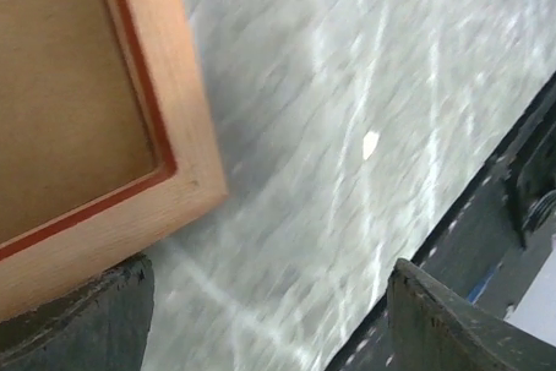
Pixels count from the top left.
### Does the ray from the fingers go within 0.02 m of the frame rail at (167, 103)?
Nope.

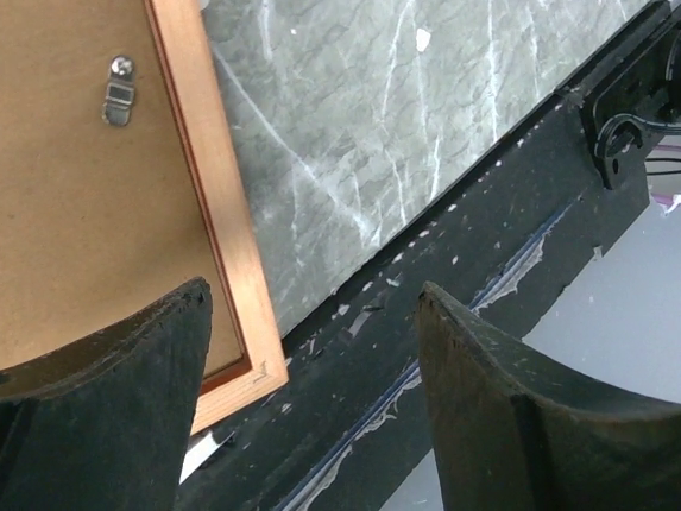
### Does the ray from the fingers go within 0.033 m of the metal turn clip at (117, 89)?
Nope.

